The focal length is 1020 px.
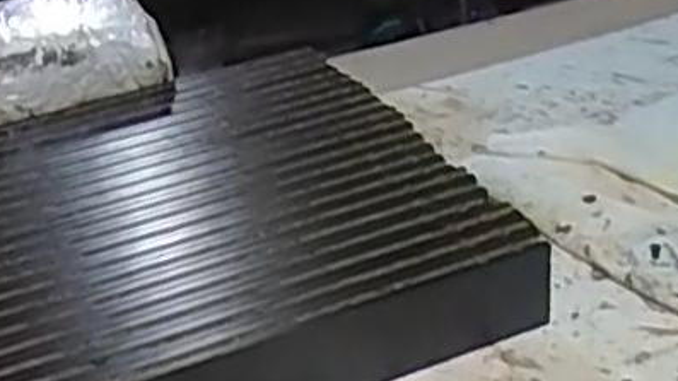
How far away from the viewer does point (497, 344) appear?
0.529 metres

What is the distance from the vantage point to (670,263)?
572mm

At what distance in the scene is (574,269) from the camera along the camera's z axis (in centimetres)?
58.2

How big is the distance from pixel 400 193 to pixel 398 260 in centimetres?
6.7

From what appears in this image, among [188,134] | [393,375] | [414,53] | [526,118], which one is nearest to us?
[393,375]

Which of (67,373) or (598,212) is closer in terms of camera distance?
(67,373)

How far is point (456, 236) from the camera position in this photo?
1.754ft

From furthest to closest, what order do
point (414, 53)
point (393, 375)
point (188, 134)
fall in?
point (414, 53) > point (188, 134) > point (393, 375)

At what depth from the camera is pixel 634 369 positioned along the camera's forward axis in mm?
509

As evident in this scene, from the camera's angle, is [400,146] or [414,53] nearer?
[400,146]

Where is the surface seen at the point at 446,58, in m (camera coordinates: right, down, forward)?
(0.089, -0.109, 0.844)

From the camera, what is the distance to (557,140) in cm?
70.8

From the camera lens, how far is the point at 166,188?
63.1cm

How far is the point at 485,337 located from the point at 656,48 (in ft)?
1.268

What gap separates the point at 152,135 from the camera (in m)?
0.698

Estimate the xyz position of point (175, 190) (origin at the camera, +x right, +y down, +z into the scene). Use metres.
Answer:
(-0.102, 0.000, 0.628)

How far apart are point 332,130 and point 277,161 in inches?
1.94

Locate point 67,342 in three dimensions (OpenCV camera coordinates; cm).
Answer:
(-13.2, 7.4, 49.3)

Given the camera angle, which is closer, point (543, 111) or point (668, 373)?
point (668, 373)

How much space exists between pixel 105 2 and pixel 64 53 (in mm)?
82

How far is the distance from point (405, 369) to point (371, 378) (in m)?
0.018

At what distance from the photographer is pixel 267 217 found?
1.915 ft

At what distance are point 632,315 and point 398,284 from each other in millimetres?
134
